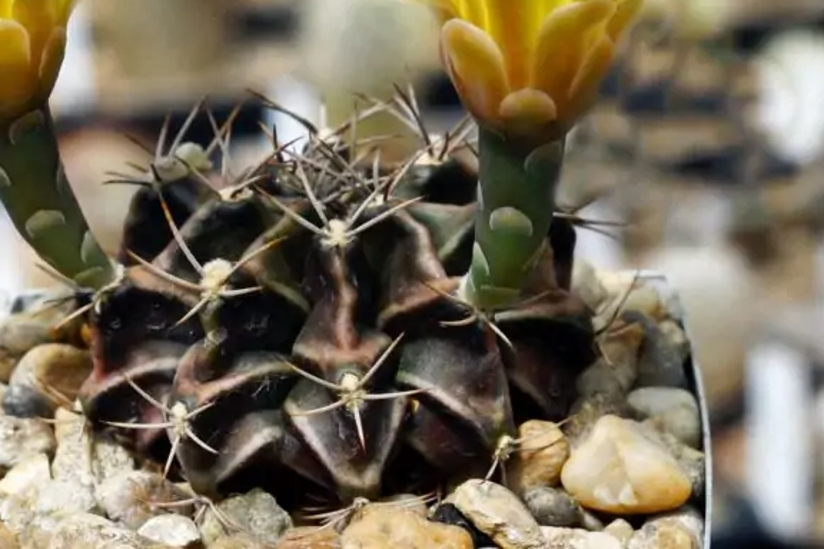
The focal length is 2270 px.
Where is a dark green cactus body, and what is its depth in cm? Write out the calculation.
Pixel: (326, 330)
Edges: (95, 326), (592, 335)
Size in the image = √((592 − 95)² + (335 − 326)²) = 497 px
Real size ≈ 4.9 cm
Distance from the camera = focal length × real size ÷ size in the image = 2270 × 4.9 ÷ 497 = 22.4 cm
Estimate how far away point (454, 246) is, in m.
0.231
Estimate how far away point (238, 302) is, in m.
0.223
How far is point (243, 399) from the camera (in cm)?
22.3
